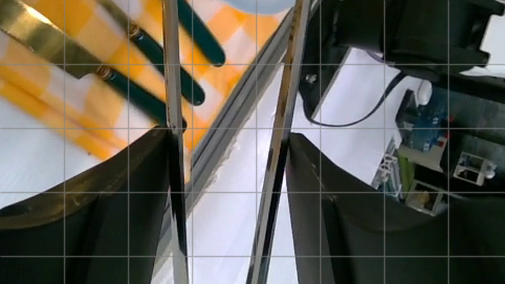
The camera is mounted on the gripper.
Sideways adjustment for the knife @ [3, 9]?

10.0 cm left

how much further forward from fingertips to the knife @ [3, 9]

5.9 cm

